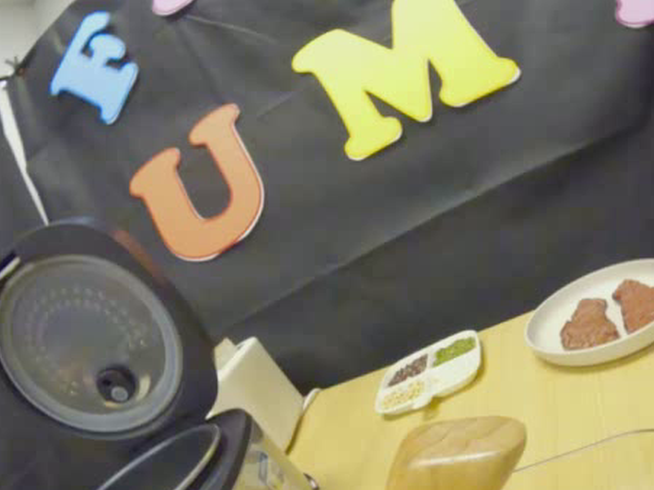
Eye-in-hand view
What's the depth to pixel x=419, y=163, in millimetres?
786
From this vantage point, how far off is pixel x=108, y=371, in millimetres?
404
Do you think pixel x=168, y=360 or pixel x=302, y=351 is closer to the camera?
pixel x=168, y=360
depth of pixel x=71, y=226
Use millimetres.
353
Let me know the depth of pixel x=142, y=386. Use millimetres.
401
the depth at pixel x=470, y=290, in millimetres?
767
